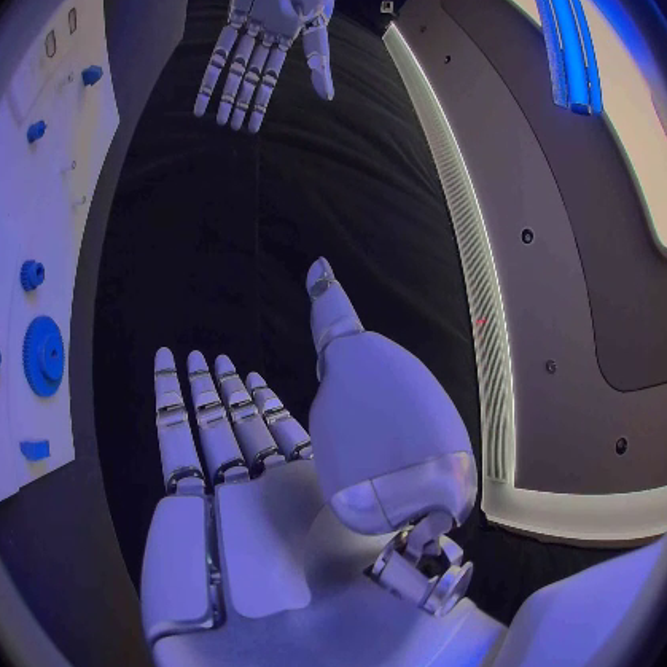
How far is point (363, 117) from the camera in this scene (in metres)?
1.050

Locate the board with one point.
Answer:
[11,204]

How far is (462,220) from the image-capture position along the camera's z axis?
1.247 m

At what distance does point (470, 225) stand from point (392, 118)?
0.803 m

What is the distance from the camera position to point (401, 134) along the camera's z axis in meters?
1.214

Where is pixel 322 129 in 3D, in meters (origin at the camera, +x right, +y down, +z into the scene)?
(-0.046, -0.791, 0.865)

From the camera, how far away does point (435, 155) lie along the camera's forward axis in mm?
1359

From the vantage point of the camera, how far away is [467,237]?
48.31 inches

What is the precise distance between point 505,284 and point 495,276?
0.071 metres

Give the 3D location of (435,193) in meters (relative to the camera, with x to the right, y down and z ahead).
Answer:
(0.692, -0.752, 1.245)

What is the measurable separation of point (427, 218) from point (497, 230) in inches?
19.27

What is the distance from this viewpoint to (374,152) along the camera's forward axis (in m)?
1.014

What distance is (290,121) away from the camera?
783 mm

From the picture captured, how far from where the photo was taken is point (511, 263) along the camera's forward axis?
100.8cm
